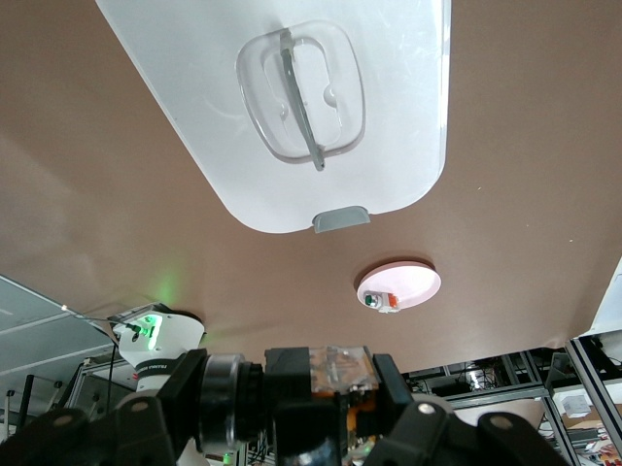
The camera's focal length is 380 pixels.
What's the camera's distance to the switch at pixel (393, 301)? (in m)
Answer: Somewhere near 0.868 meters.
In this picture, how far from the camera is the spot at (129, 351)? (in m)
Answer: Estimated at 0.859 meters.
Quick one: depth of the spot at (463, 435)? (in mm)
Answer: Somewhere near 106 millimeters.
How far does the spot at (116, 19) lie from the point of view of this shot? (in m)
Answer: The spot at (116, 19) sits about 0.257 meters away.
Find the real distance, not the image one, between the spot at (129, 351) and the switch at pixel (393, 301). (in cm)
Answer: Approximately 61.6 centimeters.
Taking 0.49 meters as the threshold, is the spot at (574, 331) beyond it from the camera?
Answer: Yep.
